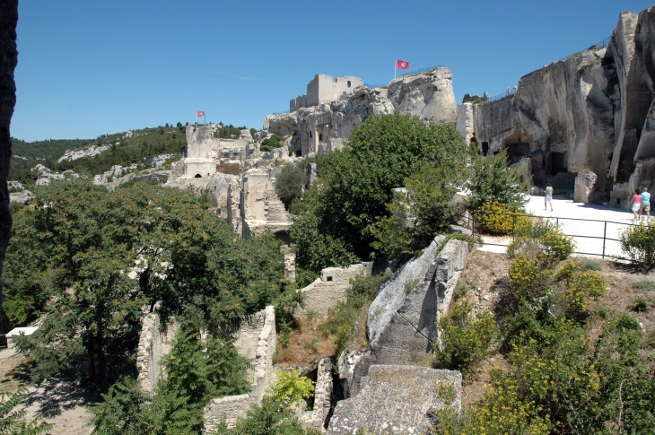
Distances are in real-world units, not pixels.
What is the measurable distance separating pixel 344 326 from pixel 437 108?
24955mm

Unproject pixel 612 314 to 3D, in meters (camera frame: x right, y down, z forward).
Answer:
(4.18, 1.42, 6.74)

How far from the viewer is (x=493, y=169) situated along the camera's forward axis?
10.4 m

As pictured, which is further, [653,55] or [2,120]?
[653,55]

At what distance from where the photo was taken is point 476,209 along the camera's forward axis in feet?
33.8

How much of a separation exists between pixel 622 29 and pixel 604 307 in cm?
1387

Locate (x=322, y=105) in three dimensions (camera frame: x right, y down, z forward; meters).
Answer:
(-0.51, -11.58, 47.41)

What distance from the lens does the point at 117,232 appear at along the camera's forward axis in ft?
37.0

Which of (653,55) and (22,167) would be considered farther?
(22,167)

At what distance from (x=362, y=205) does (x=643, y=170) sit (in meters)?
9.19

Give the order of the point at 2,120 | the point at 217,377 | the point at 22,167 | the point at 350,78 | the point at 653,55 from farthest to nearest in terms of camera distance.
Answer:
1. the point at 22,167
2. the point at 350,78
3. the point at 653,55
4. the point at 217,377
5. the point at 2,120

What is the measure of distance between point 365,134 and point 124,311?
10.4m

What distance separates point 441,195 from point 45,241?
32.0 ft

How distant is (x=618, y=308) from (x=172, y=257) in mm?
9241

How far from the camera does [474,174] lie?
10742mm

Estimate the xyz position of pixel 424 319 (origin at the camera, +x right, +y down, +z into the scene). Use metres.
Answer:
(1.76, 1.85, 8.29)

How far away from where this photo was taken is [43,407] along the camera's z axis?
10.7 meters

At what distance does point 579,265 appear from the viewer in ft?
24.1

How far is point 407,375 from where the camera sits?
20.1 feet

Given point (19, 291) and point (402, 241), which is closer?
point (402, 241)

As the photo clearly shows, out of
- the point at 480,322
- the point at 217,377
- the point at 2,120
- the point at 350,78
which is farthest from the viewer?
the point at 350,78

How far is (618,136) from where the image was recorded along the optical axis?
17359mm

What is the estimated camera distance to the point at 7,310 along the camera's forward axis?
1608 cm
